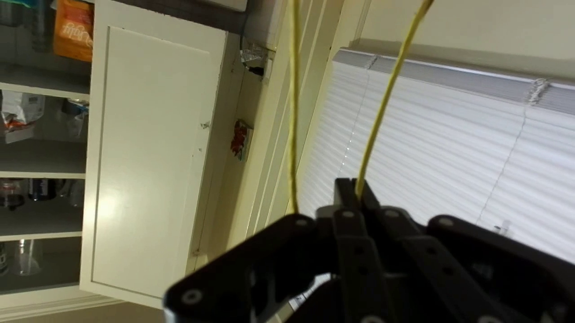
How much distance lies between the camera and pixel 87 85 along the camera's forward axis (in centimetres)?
119.4

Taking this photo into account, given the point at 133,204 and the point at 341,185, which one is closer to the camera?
the point at 341,185

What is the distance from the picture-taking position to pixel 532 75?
0.497 metres

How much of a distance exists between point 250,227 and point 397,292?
109.8cm

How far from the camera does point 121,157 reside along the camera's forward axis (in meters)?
1.139

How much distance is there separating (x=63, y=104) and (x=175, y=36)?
0.585m

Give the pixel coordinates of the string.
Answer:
(382,107)

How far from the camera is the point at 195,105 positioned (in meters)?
1.052

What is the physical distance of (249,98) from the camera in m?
1.218

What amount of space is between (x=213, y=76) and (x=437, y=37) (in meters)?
0.637

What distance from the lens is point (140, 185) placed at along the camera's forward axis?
116.7 cm

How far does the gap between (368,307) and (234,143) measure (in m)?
1.235

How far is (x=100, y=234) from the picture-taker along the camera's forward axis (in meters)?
1.249

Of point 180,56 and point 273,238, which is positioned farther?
point 180,56

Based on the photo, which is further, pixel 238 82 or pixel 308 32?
pixel 238 82

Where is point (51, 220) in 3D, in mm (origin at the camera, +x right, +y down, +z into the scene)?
(-916, 222, 1270)

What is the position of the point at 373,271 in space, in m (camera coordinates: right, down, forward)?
(0.022, 0.029, 0.088)

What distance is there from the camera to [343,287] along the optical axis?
8.0cm
